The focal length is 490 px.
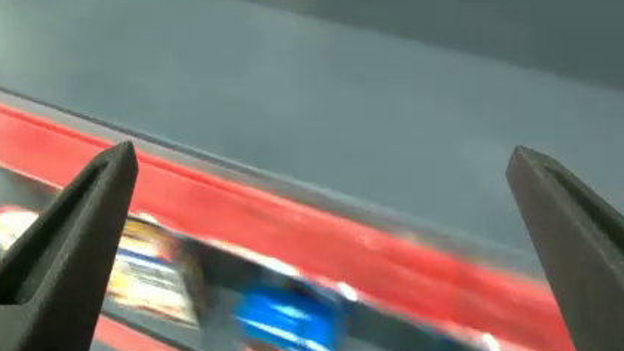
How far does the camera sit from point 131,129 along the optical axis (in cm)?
28.6

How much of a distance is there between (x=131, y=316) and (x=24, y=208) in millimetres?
197

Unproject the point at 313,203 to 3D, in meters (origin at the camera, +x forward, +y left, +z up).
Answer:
(0.269, -0.001, -0.016)

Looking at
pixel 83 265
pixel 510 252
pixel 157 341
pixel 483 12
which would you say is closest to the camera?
pixel 83 265

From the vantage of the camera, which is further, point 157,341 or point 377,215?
point 157,341

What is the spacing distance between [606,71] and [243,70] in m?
0.250

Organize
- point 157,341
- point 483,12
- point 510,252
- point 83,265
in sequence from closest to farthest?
point 83,265, point 510,252, point 483,12, point 157,341

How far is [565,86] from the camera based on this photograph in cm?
33.1

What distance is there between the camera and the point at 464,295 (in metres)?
0.269

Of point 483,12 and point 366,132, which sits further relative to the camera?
point 483,12

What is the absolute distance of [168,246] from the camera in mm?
493

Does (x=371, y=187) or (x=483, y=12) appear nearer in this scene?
(x=371, y=187)

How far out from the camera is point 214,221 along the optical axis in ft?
0.968

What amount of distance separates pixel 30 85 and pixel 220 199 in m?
0.147

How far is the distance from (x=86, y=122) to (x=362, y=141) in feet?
0.541

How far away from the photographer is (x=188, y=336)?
0.580 meters

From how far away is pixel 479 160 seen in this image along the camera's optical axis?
28.9cm

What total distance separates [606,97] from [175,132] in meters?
0.280

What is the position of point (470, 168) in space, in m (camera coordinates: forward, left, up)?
(0.285, -0.091, 0.004)

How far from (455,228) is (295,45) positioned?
0.169m

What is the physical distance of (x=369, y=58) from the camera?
1.104 ft

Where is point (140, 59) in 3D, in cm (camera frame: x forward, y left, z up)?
(32.3, 11.6, 7.8)

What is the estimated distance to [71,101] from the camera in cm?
29.7
